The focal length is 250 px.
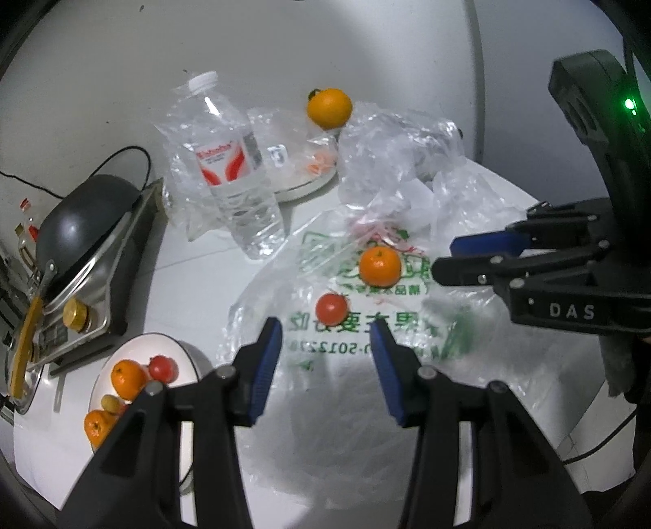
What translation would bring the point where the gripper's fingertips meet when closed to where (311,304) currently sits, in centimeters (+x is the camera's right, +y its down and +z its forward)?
(-1.2, 0.5, 10.5)

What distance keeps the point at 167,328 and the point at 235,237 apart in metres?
0.143

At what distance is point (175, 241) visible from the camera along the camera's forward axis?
0.395m

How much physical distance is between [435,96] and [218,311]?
778 mm

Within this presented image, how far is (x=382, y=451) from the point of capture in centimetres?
13.4

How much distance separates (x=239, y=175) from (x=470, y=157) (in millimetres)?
863

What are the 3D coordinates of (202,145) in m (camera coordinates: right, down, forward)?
(-0.119, -0.115, 0.205)

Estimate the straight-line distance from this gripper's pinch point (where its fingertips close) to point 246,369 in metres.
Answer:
0.056

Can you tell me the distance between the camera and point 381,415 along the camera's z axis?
0.506 feet

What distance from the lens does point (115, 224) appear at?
12.47 inches

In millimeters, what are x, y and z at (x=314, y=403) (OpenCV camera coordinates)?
(-7, 108, 171)

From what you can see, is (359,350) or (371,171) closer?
(359,350)

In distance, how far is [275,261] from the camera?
0.231 metres

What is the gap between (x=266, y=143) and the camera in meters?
0.341

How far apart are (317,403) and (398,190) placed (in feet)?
0.662

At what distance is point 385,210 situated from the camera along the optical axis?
22.5 centimetres

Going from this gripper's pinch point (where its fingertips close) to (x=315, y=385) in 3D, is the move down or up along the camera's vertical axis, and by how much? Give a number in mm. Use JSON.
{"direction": "down", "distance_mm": 63}

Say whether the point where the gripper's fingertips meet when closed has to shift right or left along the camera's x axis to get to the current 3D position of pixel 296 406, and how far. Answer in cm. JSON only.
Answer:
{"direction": "left", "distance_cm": 2.1}

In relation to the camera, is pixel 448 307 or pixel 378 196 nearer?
pixel 448 307

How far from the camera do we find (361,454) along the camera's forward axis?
0.442ft

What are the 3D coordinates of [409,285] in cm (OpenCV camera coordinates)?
(8.4, 2.2, 23.3)

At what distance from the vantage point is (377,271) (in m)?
0.222

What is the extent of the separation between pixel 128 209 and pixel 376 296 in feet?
1.459

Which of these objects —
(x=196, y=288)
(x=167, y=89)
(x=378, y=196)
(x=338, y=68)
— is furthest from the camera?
(x=338, y=68)

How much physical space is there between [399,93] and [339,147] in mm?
485

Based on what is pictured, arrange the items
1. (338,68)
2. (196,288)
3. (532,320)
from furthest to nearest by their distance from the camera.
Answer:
(338,68), (196,288), (532,320)
